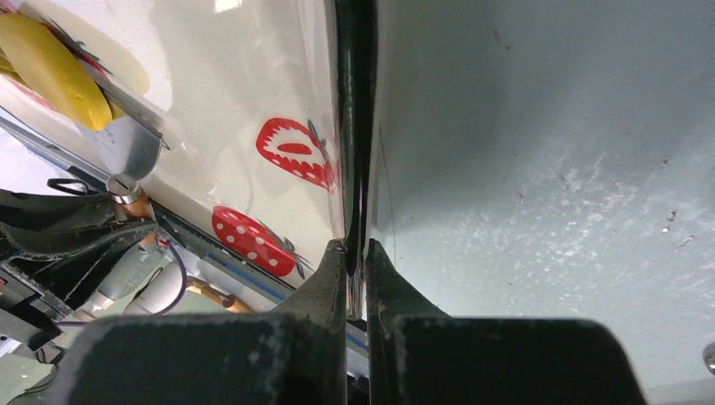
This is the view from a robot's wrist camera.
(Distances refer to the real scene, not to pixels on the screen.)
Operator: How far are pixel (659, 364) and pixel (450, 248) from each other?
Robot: 3.0 inches
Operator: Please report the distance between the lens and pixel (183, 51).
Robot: 4.4 inches
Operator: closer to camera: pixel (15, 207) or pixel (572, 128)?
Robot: Pixel (572, 128)
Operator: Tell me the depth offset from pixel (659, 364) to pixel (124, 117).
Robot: 2.4 inches
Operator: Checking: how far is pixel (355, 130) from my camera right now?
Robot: 3.7 inches
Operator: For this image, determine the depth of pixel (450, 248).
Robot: 5.1 inches
